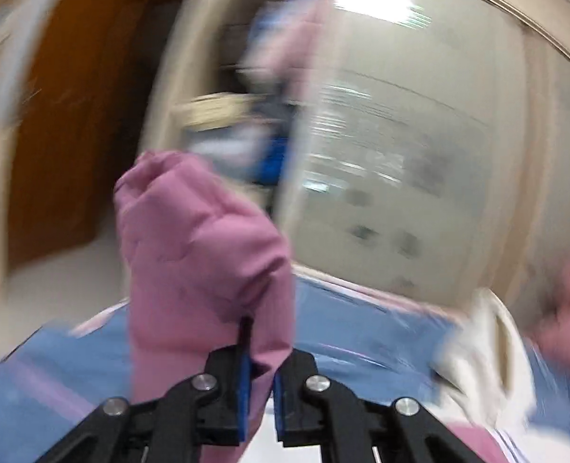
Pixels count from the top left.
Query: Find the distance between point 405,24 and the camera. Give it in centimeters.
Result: 86.4 centimeters.
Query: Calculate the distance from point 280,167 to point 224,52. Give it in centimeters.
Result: 59.4 centimeters.
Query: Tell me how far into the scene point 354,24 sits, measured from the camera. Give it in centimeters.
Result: 89.4 centimeters.
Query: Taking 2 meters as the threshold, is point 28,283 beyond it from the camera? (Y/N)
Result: N.
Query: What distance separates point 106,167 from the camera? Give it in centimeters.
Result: 174.3 centimeters.
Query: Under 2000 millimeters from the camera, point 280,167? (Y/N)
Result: Y.
